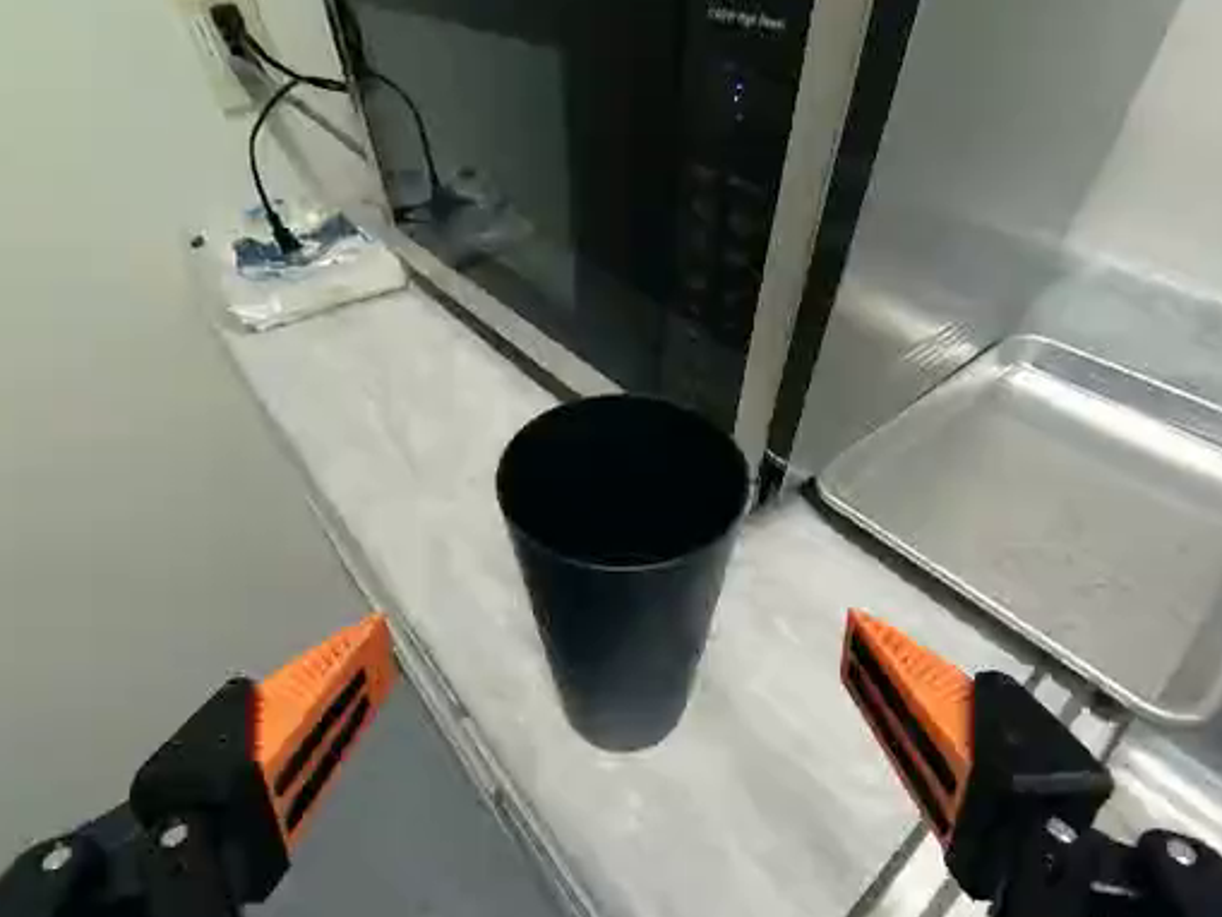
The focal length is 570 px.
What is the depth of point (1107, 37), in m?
0.302
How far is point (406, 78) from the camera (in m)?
0.430
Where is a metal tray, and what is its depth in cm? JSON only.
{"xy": [1083, 512], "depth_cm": 40.5}
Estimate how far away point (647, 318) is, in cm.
34.2
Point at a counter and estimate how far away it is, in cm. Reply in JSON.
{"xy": [342, 390], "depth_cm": 51.7}
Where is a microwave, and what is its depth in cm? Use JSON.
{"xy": [543, 138], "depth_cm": 33.7}
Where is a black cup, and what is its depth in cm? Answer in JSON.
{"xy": [630, 591], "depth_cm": 17.8}
